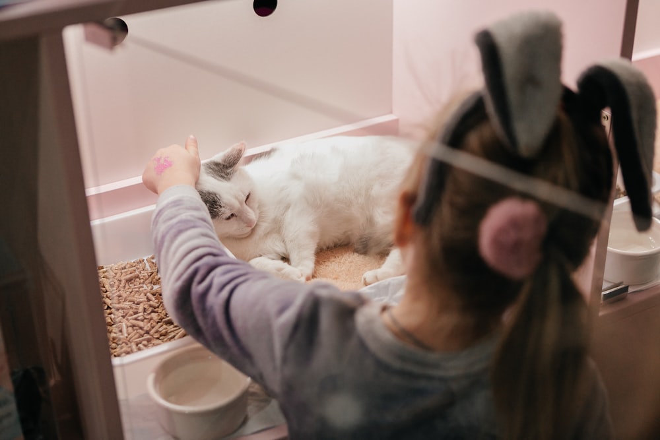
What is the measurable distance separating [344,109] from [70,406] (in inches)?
22.2

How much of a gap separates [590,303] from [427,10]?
40 centimetres

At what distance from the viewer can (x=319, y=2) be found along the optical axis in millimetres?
954

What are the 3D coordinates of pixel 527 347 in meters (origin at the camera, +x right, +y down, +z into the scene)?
(0.19, 0.13, 0.68)

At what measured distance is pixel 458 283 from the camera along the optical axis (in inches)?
25.0

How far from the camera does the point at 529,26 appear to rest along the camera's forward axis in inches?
22.0

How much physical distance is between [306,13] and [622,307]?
68cm

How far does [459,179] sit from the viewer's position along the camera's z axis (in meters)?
0.59

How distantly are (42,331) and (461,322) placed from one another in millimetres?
596

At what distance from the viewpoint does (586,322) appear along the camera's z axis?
28.5 inches

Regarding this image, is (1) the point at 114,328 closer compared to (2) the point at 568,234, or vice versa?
(2) the point at 568,234

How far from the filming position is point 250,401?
0.87 meters

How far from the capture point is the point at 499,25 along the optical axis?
0.58 m

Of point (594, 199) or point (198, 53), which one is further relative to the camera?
point (198, 53)

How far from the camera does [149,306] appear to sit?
853 millimetres

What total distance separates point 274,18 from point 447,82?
0.39m

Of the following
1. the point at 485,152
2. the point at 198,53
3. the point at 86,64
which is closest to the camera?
the point at 485,152

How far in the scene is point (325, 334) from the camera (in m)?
0.67

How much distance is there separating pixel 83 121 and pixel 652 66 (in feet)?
2.44

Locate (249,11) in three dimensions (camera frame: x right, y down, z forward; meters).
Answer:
(-0.11, -0.28, 0.94)

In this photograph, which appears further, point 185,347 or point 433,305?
point 185,347

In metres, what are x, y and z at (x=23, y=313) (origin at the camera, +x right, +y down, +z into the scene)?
(-0.41, 0.13, 0.93)

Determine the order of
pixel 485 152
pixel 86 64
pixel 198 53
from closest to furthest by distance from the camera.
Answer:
pixel 485 152 < pixel 86 64 < pixel 198 53
